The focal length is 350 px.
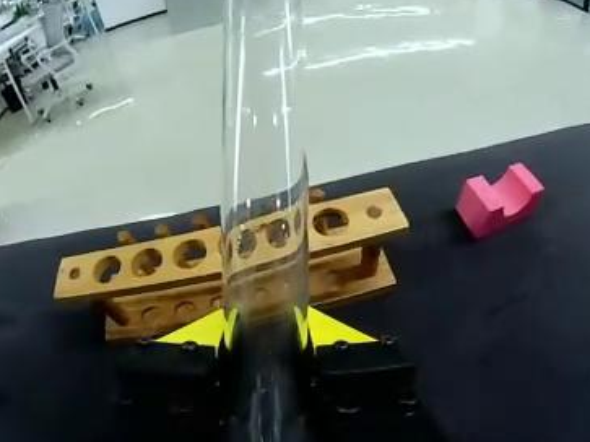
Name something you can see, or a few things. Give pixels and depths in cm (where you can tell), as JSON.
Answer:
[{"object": "test tube", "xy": [262, 184]}, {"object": "wooden rack", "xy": [168, 267], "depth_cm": 19.9}]

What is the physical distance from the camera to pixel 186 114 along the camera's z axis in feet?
6.665

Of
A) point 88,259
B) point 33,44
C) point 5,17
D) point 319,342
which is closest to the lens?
point 319,342

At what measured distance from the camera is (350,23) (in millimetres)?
2846

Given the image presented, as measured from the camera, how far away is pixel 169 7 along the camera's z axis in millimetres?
2926

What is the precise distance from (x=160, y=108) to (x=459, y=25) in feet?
9.462

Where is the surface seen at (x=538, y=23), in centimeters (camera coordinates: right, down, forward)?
(297.9, -223.7, 281.5)

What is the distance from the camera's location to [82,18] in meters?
3.669

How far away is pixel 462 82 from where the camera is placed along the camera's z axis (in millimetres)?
2035

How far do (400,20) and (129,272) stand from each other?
3.508 meters

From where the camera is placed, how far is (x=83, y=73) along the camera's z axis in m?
2.857

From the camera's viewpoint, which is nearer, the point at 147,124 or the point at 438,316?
the point at 438,316

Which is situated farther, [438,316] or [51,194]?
[51,194]

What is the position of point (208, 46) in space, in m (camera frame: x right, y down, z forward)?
(-0.788, -1.604, 2.806)

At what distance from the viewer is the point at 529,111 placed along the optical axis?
1766 millimetres

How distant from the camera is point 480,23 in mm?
2754

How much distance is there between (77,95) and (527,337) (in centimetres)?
324.1

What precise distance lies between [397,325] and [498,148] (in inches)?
10.48
